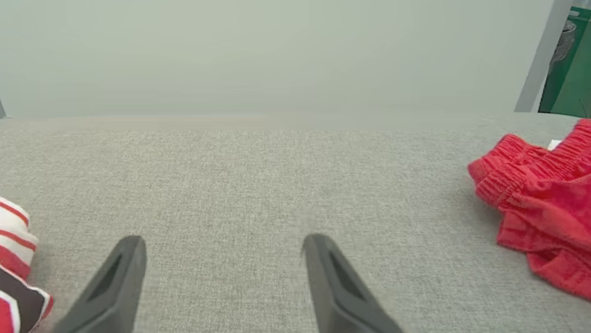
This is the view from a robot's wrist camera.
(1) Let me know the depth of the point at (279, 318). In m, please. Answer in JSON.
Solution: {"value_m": 0.194}
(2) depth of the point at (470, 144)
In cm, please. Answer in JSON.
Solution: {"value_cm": 35.8}
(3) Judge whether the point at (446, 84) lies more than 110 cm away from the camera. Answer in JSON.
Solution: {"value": false}
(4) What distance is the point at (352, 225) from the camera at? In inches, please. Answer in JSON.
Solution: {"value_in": 10.2}
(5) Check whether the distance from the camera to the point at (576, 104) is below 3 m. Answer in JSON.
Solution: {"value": true}
